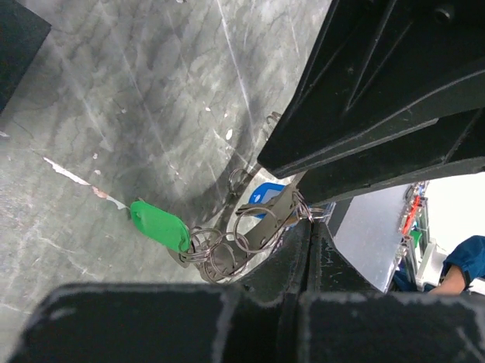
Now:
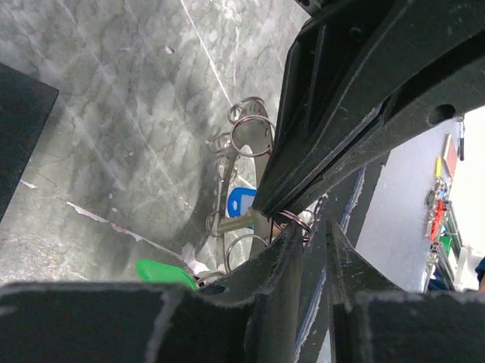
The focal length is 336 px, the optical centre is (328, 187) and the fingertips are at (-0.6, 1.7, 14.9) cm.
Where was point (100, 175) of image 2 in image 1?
[86, 131]
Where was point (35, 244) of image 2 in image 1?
[1, 203]
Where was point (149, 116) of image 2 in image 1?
[148, 71]
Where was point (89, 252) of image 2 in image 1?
[64, 217]
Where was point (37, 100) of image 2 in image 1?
[24, 33]
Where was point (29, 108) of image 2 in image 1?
[12, 41]
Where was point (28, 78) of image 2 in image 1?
[15, 4]
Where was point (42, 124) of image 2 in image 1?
[26, 63]
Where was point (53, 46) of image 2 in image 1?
out of view
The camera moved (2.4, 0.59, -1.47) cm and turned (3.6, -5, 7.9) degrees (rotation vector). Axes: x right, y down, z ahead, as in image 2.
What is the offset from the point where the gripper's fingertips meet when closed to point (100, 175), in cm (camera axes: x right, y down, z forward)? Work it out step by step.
Match in image 1: (86, 131)
Lens distortion: small
With the camera's turn undone = (86, 131) rotated by (-3.6, 5, -7.9) degrees = (125, 185)
Parallax in x = 125 − 100 = 25 px
Pixels from centre = 125 − 328 = -203 px
Depth = (focal length × move right − pixels from centre × move ahead) / parallax = (336 × 2.4 − (-203) × (-1.47)) / 25 = (806.4 − 298.41) / 25 = 507.99 / 25 = 20.3 cm
Right of the camera = (x − centre x) × depth / focal length = (100 − 328) × 20.3 / 336 = -13.8 cm
Down from the camera = (y − centre y) × depth / focal length = (175 − 187) × 20.3 / 336 = -0.7 cm
From the fingertips = (right, down, depth) − fingertips = (-13.8, -0.7, 20.3) − (-0.6, 1.7, 14.9) = (-13.2, -2.4, 5.4) cm
Would the fingertips close on that exact spot? no
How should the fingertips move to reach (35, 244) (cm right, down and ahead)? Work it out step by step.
Match in image 1: (1, 203)
Lens distortion: small
With the camera's turn undone = (1, 203) rotated by (-3.6, 5, -7.9) degrees = (57, 262)
Parallax in x = 57 − 35 = 22 px
Pixels from centre = 57 − 328 = -271 px
Depth = (focal length × move right − pixels from centre × move ahead) / parallax = (336 × 2.4 − (-271) × (-1.47)) / 22 = (806.4 − 398.37) / 22 = 408.03 / 22 = 18.5 cm
Right of the camera ≈ -16.4 cm
Down from the camera ≈ 3.2 cm
From the fingertips = (right, down, depth) − fingertips = (-16.4, 3.2, 18.5) − (-0.6, 1.7, 14.9) = (-15.8, 1.5, 3.6) cm
Would the fingertips close on that exact spot? no
